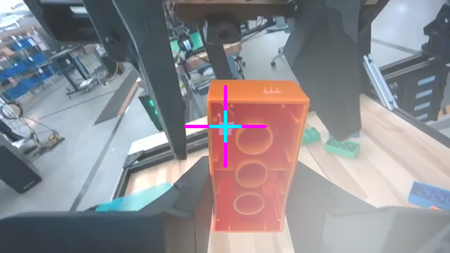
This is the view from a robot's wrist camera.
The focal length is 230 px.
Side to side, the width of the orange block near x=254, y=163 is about three centimetres.
